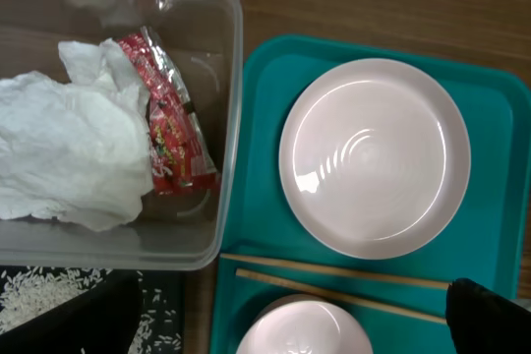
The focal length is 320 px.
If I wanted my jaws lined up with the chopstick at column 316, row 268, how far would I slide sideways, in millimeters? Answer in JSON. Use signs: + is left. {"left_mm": -20}
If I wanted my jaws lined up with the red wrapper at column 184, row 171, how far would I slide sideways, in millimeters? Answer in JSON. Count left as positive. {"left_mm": 98}
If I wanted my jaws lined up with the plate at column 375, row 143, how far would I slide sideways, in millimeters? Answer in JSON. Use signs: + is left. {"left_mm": -79}
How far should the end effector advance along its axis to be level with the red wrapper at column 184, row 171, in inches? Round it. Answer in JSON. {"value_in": 7}
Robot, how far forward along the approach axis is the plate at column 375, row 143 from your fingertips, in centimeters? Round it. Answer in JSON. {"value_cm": 23}
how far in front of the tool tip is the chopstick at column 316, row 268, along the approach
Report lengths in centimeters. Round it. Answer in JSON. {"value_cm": 17}
